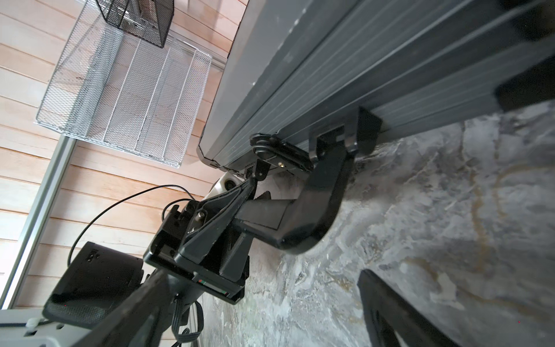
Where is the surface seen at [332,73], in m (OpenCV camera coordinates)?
(0.025, -0.034, 0.073)

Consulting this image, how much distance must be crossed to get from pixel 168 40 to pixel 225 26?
0.565 feet

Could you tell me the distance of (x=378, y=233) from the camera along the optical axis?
12.6 cm

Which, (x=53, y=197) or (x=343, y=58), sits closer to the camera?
(x=343, y=58)

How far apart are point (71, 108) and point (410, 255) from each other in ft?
2.30

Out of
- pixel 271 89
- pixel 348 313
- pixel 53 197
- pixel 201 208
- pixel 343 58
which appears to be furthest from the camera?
pixel 53 197

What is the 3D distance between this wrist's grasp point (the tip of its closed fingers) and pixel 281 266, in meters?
0.13

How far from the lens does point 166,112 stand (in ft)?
1.85

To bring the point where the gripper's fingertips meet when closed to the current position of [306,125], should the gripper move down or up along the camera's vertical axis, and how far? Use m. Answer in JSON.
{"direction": "up", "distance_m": 0.075}

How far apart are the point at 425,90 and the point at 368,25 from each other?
34 mm

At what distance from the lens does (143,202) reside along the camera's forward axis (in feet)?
1.94

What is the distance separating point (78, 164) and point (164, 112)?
0.27 meters

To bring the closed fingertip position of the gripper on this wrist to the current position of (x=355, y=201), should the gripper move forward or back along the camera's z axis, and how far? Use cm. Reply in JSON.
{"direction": "forward", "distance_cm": 5.3}

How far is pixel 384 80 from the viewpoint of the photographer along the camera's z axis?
0.227ft

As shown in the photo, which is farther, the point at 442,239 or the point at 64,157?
the point at 64,157

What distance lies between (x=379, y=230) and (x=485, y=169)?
0.06m

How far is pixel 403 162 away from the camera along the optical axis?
123mm

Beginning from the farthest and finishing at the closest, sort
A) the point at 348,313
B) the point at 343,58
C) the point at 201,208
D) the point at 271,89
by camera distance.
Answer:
the point at 201,208 → the point at 348,313 → the point at 271,89 → the point at 343,58

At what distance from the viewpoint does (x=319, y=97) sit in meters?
0.09

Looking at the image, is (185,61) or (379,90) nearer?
(379,90)

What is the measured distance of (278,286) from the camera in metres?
0.21

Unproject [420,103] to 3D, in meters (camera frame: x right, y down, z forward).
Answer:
(0.061, -0.025, 0.076)

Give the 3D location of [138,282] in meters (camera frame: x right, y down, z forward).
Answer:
(-0.129, 0.104, 0.194)

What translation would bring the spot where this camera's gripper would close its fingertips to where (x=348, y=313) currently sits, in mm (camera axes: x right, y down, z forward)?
(55, 39, 35)

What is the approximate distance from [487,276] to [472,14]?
92mm

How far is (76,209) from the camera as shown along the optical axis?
529 mm

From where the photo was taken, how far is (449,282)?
0.09 metres
